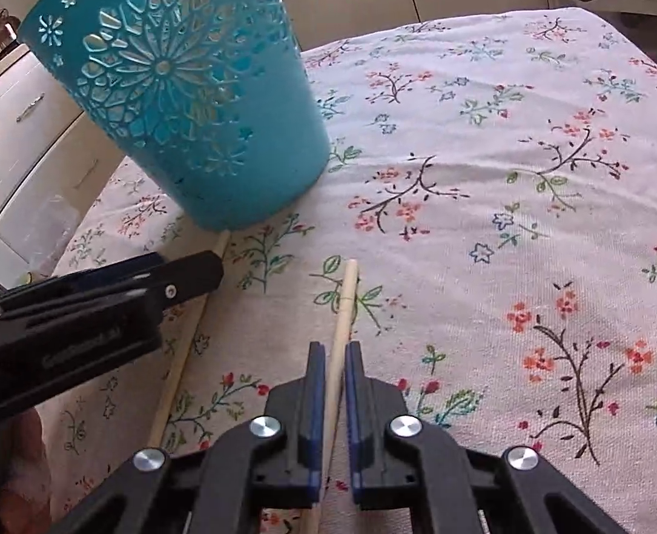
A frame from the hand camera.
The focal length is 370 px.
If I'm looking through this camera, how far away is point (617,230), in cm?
Measured from the camera, point (617,230) is 11.5 centimeters away.
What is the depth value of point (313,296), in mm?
The range from the camera to point (313,296) is 155 millimeters.
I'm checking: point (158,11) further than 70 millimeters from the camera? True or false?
True
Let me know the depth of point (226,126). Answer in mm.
From the viewpoint of this photo, point (226,126) is 154 millimeters away.
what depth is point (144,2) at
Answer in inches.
The camera sees point (144,2) at a depth of 3.9 inches.
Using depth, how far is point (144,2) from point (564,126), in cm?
Between point (144,2) and point (564,126), the distance is 20.4 centimeters.
